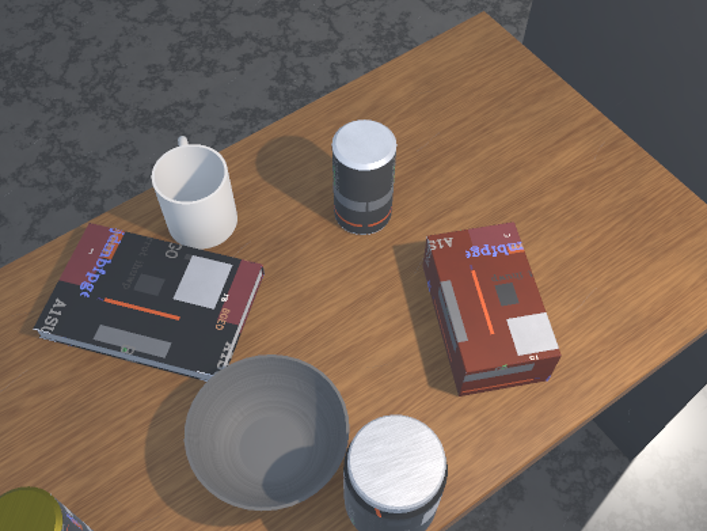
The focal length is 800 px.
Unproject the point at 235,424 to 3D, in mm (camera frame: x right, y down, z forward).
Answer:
(-116, 156, 777)

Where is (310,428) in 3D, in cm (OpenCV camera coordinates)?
(-4.3, 16.0, 77.6)

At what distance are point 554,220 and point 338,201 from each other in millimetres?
251

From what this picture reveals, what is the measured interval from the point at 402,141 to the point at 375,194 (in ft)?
0.525

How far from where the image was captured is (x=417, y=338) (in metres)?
0.836

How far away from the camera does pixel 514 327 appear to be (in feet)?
2.544

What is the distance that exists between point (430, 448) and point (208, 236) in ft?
1.206

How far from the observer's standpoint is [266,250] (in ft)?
2.935

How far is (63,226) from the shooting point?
192.2 cm

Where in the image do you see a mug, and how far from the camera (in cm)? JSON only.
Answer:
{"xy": [196, 182], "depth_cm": 91.7}

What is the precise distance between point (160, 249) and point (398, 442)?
368 millimetres

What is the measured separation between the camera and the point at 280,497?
28.53 inches

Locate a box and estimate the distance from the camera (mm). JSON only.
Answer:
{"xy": [489, 308], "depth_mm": 787}

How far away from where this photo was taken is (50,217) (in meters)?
1.935

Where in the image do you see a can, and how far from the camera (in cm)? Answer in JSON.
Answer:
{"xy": [362, 175], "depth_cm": 81.3}

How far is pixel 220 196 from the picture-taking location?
84.2cm

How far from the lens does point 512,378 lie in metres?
0.785
